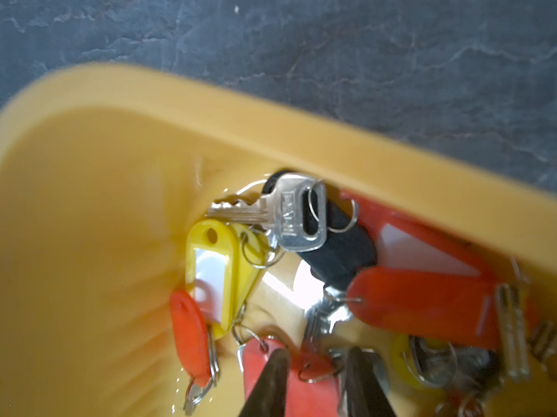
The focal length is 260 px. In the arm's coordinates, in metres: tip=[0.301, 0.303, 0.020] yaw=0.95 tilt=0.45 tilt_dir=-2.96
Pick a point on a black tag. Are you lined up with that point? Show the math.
Black tag: pixel (338, 248)
Where the gripper would land: (323, 343)
Offset right in the image ≈ 0.006 m
Offset up in the image ≈ 0.039 m
Image right, in the arm's axes = (cos(yaw), sin(yaw)) = (cos(0.95), sin(0.95)) = (0.582, 0.813)
Image up, in the arm's axes = (-sin(yaw), cos(yaw)) = (-0.813, 0.582)
Move = offset right × image right + offset up × image up = 0.006 × (0.582, 0.813) + 0.039 × (-0.813, 0.582) = (-0.028, 0.028) m
Target = tip + move = (0.301, 0.303) + (-0.028, 0.028) = (0.273, 0.331) m
Length of the move = √((-0.028)² + 0.028²) = 0.040 m
Lined up (within 0.02 m)? 0.040 ≥ 0.02, so no
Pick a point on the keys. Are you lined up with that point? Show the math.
Keys: pixel (300, 222)
Where the gripper would land: (323, 343)
Offset right in the image ≈ -0.007 m
Offset up in the image ≈ 0.046 m
Image right, in the arm's axes = (cos(yaw), sin(yaw)) = (cos(0.95), sin(0.95)) = (0.582, 0.813)
Image up, in the arm's axes = (-sin(yaw), cos(yaw)) = (-0.813, 0.582)
Move = offset right × image right + offset up × image up = -0.007 × (0.582, 0.813) + 0.046 × (-0.813, 0.582) = (-0.041, 0.021) m
Target = tip + move = (0.301, 0.303) + (-0.041, 0.021) = (0.260, 0.324) m
Length of the move = √((-0.041)² + 0.021²) = 0.046 m
Lined up (within 0.02 m)? 0.046 ≥ 0.02, so no
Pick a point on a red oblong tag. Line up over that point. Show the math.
Red oblong tag: pixel (307, 401)
Where the gripper would land: (323, 343)
Offset right in the image ≈ -0.005 m
Offset up in the image ≈ -0.019 m
Image right, in the arm's axes = (cos(yaw), sin(yaw)) = (cos(0.95), sin(0.95)) = (0.582, 0.813)
Image up, in the arm's axes = (-sin(yaw), cos(yaw)) = (-0.813, 0.582)
Move = offset right × image right + offset up × image up = -0.005 × (0.582, 0.813) + (-0.019) × (-0.813, 0.582) = (0.013, -0.015) m
Target = tip + move = (0.301, 0.303) + (0.013, -0.015) = (0.314, 0.288) m
Length of the move = √(0.013² + (-0.015)²) = 0.01985 m
Lined up already (within 0.02 m)? 0.01985 < 0.02, so yes
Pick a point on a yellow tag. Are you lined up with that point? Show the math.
Yellow tag: pixel (213, 272)
Where the gripper would land: (323, 343)
Offset right in the image ≈ -0.045 m
Offset up in the image ≈ 0.023 m
Image right, in the arm's axes = (cos(yaw), sin(yaw)) = (cos(0.95), sin(0.95)) = (0.582, 0.813)
Image up, in the arm's axes = (-sin(yaw), cos(yaw)) = (-0.813, 0.582)
Move = offset right × image right + offset up × image up = -0.045 × (0.582, 0.813) + 0.023 × (-0.813, 0.582) = (-0.045, -0.023) m
Target = tip + move = (0.301, 0.303) + (-0.045, -0.023) = (0.256, 0.280) m
Length of the move = √((-0.045)² + (-0.023)²) = 0.051 m
Lined up (within 0.02 m)? 0.051 ≥ 0.02, so no
